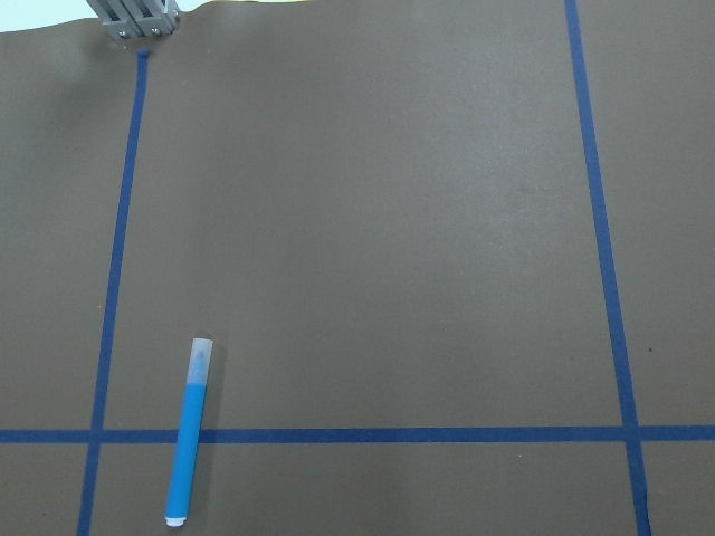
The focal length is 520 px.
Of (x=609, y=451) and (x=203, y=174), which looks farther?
(x=203, y=174)

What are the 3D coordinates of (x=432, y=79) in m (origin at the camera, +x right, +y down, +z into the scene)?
(0.066, -0.165, 0.456)

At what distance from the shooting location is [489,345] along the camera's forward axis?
0.384 meters

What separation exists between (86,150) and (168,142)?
0.263 ft

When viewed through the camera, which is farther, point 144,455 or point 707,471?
point 144,455

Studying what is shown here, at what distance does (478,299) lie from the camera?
39.5 centimetres

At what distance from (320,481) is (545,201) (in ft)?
0.903

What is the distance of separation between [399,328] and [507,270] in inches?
3.75

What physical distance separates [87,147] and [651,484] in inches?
21.08

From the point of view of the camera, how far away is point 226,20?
50.2cm

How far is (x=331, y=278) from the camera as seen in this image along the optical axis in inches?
16.33

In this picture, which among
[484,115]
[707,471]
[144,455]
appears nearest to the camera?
[707,471]

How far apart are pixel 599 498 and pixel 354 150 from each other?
0.321 meters

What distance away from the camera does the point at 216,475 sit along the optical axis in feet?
1.249

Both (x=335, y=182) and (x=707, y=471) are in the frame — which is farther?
(x=335, y=182)

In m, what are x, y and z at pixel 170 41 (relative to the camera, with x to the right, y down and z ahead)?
(-0.183, -0.219, 0.502)

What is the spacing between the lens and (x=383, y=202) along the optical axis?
42.8 centimetres

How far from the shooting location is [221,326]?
16.30 inches

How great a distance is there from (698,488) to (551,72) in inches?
13.28

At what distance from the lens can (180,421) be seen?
0.387m

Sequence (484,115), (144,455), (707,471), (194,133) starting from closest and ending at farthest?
(707,471) → (144,455) → (484,115) → (194,133)

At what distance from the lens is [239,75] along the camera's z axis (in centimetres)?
48.3

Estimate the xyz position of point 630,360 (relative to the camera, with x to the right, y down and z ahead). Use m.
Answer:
(0.195, 0.067, 0.369)
